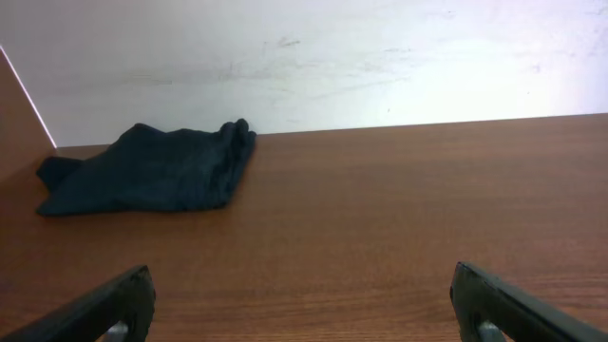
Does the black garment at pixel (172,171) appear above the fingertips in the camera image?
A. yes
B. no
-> A. yes
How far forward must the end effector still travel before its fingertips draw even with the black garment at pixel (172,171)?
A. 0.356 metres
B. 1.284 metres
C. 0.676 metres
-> A. 0.356 metres
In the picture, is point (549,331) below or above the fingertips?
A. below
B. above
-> A. below
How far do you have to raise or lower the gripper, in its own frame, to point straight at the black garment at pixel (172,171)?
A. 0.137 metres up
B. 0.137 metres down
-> B. 0.137 metres down
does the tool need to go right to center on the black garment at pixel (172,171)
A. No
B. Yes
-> A. No
